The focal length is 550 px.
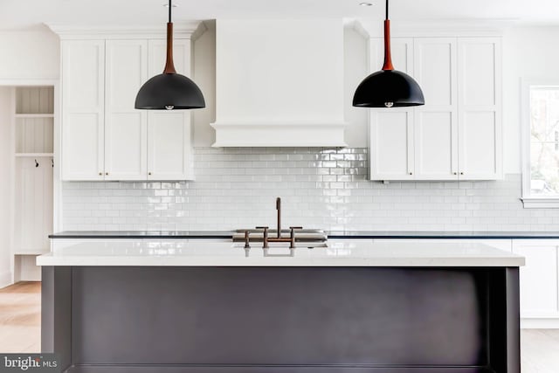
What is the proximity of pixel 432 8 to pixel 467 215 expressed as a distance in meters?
1.93

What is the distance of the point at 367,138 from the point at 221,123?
141cm

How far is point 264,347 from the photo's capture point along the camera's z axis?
118 inches

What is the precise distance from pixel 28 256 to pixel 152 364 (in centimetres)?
478

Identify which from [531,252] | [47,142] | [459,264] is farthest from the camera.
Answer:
[47,142]

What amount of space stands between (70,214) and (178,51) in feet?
6.12

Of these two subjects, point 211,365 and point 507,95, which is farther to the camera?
point 507,95

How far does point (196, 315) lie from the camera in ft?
9.84

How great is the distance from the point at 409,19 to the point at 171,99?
8.52 feet

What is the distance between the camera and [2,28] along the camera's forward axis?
516cm

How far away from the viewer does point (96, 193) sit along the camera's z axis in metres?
5.23

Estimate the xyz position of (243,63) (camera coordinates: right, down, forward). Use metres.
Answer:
(-0.32, -1.09, 4.82)

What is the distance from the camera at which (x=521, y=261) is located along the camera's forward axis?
2.74 meters

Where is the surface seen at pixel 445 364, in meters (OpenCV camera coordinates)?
(0.91, 0.97, 2.99)

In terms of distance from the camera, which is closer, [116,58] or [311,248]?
[311,248]

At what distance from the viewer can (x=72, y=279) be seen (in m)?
3.02

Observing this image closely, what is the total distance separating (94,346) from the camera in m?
3.01

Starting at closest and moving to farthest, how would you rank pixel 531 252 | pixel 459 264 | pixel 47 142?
pixel 459 264 < pixel 531 252 < pixel 47 142

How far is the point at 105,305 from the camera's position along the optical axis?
3010 mm

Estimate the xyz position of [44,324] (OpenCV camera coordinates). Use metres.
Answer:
(-1.27, 0.74, 2.94)

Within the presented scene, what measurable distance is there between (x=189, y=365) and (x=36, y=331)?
7.39ft

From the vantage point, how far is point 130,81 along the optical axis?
4922 mm
